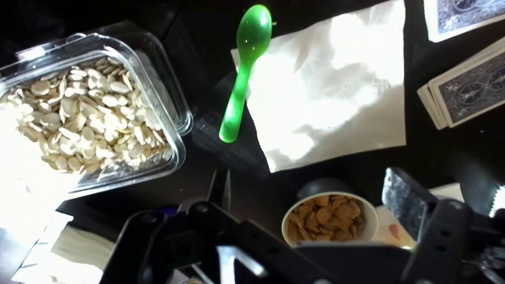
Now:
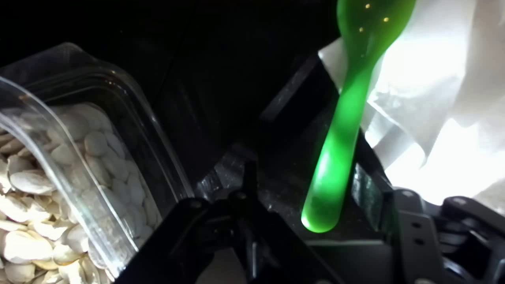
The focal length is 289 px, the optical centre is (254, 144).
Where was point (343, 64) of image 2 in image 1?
[239, 60]
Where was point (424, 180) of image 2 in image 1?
[278, 122]
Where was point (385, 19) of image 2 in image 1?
[253, 48]
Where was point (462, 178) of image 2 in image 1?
[295, 123]
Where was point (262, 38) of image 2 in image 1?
[202, 43]
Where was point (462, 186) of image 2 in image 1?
[295, 127]
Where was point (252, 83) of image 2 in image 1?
[197, 63]
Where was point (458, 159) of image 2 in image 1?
[293, 114]
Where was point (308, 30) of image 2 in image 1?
[224, 42]
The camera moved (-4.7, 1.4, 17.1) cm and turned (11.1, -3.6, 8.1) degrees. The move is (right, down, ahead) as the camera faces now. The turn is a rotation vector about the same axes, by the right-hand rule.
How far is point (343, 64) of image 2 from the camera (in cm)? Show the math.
In image 1: (239, 60)
Lens distortion: small
Without the rotation = (239, 60) rotated by (-11.1, 3.6, -8.1) degrees = (250, 120)
Shift in x = 250 - 343 = -93 px
Pixels from centre = 250 - 254 = -4 px
Depth = (focal length · move right - pixels from centre · move ahead) / shift = (289 · (-4.7) - (-4) · 17.1) / (-93) = (-1358.3 - (-68.4)) / (-93) = -1289.9 / (-93) = 13.9 cm
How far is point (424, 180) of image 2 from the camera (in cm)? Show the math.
In image 1: (278, 122)
Lens distortion: small
Without the rotation = (278, 122) rotated by (-11.1, 3.6, -8.1) degrees = (297, 174)
Shift in x = 297 - 424 = -127 px
Pixels from centre = 297 - 254 = 43 px
Depth = (focal length · move right - pixels from centre · move ahead) / shift = (289 · (-4.7) - 43 · 17.1) / (-127) = (-1358.3 - 735.3) / (-127) = -2093.6 / (-127) = 16.5 cm
